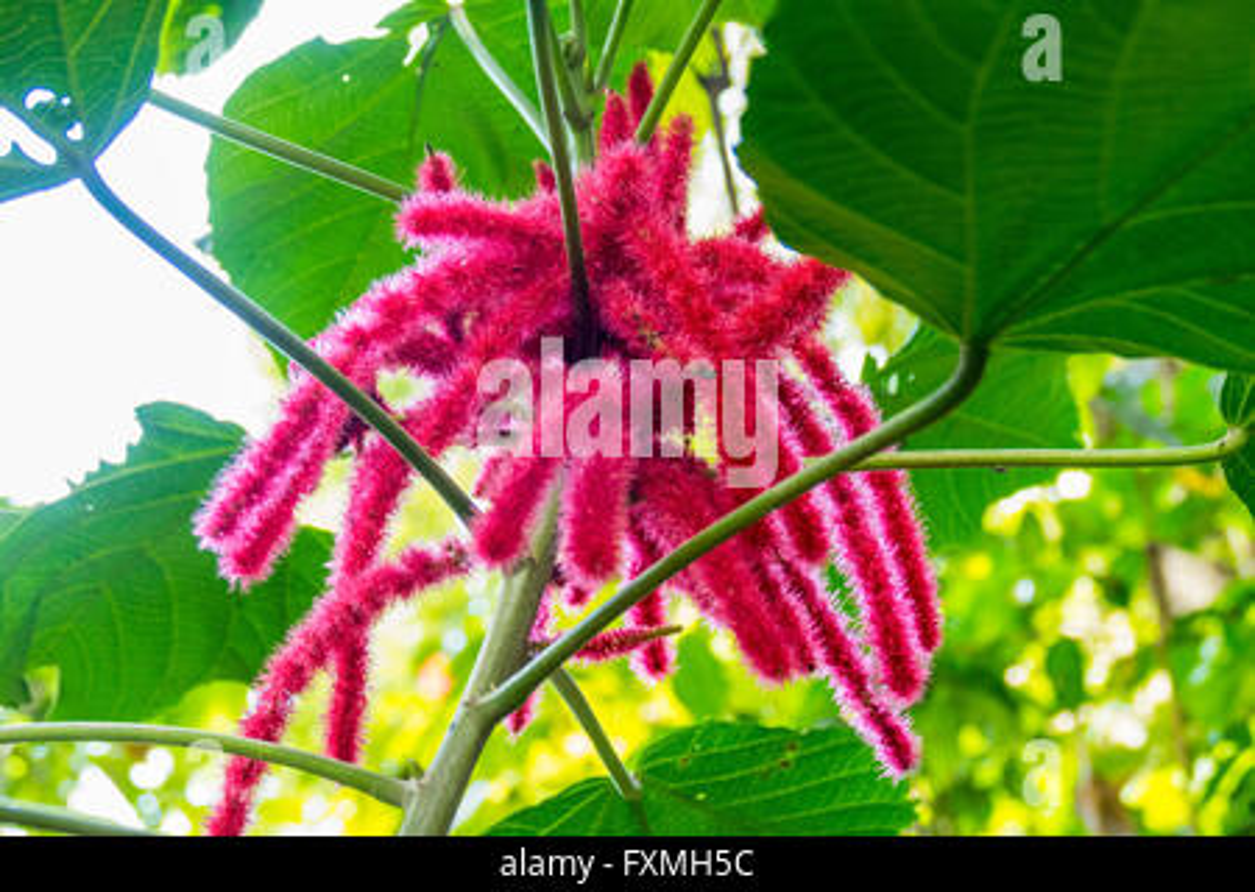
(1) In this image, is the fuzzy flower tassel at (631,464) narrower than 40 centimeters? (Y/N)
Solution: Y
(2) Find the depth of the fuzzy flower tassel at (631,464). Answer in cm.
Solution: The depth is 55.3 centimeters.
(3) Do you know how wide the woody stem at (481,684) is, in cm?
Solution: Roughly 1.5 centimeters.
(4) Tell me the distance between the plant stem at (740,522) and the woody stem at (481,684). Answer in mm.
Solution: Best guess: 108 millimeters.
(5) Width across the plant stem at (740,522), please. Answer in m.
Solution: Around 0.005 meters, I'd say.
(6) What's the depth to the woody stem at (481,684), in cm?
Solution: The camera is 59.3 centimeters from the woody stem at (481,684).
